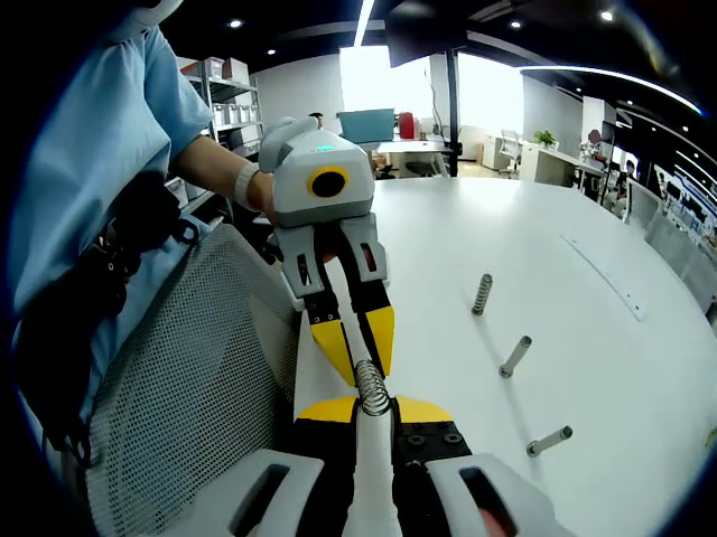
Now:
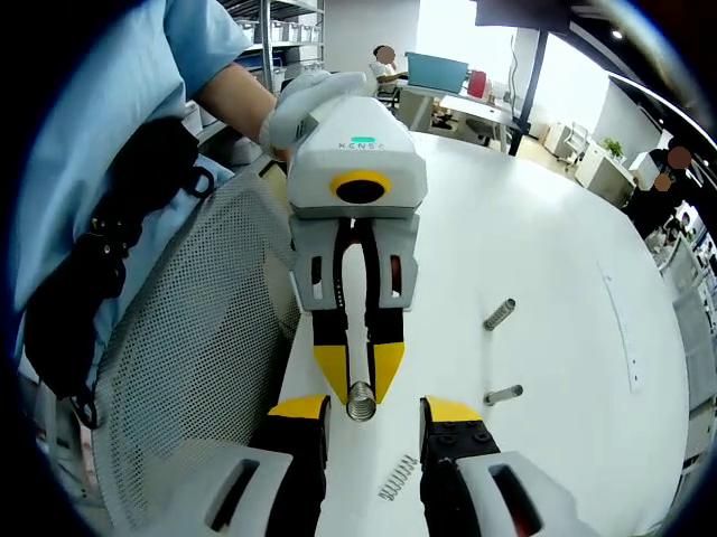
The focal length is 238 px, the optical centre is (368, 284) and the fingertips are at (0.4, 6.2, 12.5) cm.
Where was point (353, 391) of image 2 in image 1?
[359, 372]
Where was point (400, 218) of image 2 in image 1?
[360, 216]
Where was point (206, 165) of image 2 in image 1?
[190, 219]
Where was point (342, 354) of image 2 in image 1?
[338, 330]
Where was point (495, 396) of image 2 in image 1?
[508, 366]
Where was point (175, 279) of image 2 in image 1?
[171, 319]
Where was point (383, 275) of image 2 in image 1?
[358, 259]
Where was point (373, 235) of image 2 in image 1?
[343, 232]
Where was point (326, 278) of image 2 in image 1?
[311, 269]
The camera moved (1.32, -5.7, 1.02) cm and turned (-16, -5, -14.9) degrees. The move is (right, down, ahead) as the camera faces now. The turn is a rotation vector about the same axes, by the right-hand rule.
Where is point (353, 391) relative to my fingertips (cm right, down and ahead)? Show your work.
In image 1: (359, 372)
Lens distortion: small
Without the rotation = (359, 372) rotated by (16, 5, 14.9) degrees = (367, 300)
Disparity in y = 300 - 391 = -91 px
Pixels from centre = 300 - 284 = 16 px
Depth = (focal length * move down - pixels from centre * move ahead) / disparity = (238 * (-5.7) - 16 * 1.02) / (-91) = (-1356.6 - 16.32) / (-91) = -1372.92 / (-91) = 15.1 cm
Right of the camera: about -1.0 cm
Down from the camera: about 7.4 cm
From the fingertips = (right, down, depth) - fingertips = (-1.0, 7.4, 15.1) - (0.4, 6.2, 12.5) = (-1.4, 1.2, 2.6) cm
If I closed now, would that point be between the fingertips? no
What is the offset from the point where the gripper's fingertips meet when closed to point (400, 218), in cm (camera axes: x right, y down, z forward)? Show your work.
In image 1: (360, 216)
Lens distortion: small
Without the rotation = (360, 216) rotated by (16, 5, 14.9) degrees = (411, 139)
Disparity in y = 139 - 218 = -79 px
Pixels from centre = 139 - 284 = -145 px
Depth = (focal length * move down - pixels from centre * move ahead) / disparity = (238 * (-5.7) - (-145) * 1.02) / (-79) = (-1356.6 - (-147.9)) / (-79) = -1208.7 / (-79) = 15.3 cm
Right of the camera: about 2.1 cm
Down from the camera: about -4.4 cm
From the fingertips = (right, down, depth) - fingertips = (2.1, -4.4, 15.3) - (0.4, 6.2, 12.5) = (1.7, -10.6, 2.8) cm
If I closed now, would that point be between the fingertips? no
